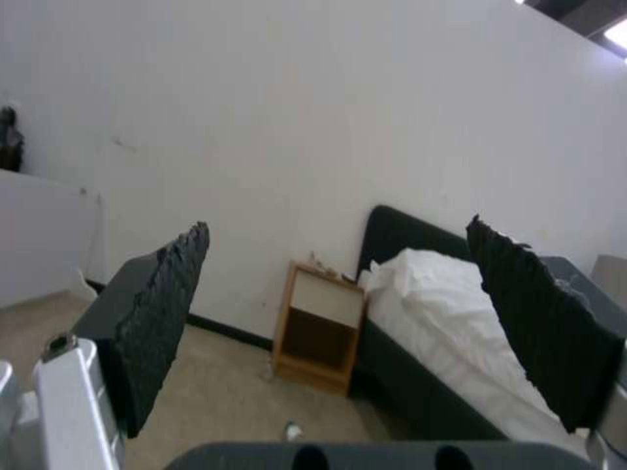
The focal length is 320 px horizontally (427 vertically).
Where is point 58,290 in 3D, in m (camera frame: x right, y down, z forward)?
(-1.229, 0.194, 1.504)

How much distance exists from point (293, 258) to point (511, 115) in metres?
1.624

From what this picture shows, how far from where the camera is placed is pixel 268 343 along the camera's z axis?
1.862 meters

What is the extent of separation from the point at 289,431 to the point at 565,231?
223.5 cm

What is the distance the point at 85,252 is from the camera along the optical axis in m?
1.665

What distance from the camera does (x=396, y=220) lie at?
6.466 feet

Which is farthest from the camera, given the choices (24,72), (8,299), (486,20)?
(486,20)

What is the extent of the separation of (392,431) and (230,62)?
168.7 centimetres

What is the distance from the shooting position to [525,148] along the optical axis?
215.3 cm

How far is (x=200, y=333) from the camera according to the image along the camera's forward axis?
1725 mm

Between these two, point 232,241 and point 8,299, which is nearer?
point 8,299

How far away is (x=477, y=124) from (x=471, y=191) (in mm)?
333

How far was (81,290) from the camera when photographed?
160.0 centimetres

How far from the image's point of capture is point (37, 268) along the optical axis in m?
1.336

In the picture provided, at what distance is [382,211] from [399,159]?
278 millimetres

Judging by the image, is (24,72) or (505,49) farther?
(505,49)

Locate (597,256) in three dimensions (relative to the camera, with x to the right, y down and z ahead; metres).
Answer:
(1.931, 0.107, 2.167)

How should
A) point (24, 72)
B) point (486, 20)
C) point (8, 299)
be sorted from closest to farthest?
point (8, 299) → point (24, 72) → point (486, 20)

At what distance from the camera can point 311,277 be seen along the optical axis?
1.609 metres

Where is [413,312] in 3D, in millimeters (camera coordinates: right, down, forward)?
(378, 220, 1219)

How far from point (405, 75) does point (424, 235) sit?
2.500ft

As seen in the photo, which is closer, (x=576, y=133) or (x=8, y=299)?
(x=8, y=299)

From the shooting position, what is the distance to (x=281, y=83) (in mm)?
1857
